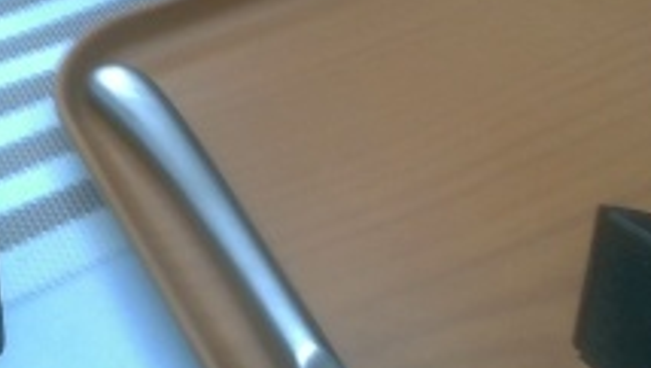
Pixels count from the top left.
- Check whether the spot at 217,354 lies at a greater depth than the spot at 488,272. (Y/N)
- N
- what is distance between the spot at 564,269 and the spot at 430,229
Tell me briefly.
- Straight line: 33 millimeters.
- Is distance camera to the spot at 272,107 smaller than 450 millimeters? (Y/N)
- Y
